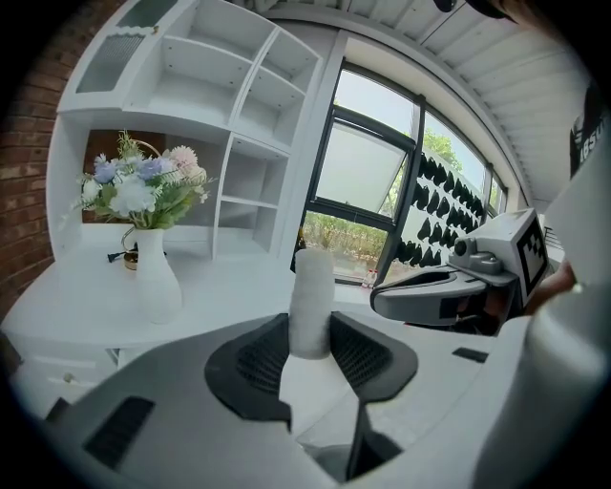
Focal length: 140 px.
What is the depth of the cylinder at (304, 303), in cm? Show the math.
Physical size ≈ 3.1 cm
Endpoints: (290, 302), (332, 305)
Apparent size = √((332 − 290)² + (305 − 302)²) = 42 px
Distance = focal length × physical size / apparent size = 140 × 3.1 / 42 = 10.3 cm
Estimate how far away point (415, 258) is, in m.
1.480
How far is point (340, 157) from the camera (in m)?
1.207
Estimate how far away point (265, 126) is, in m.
0.689
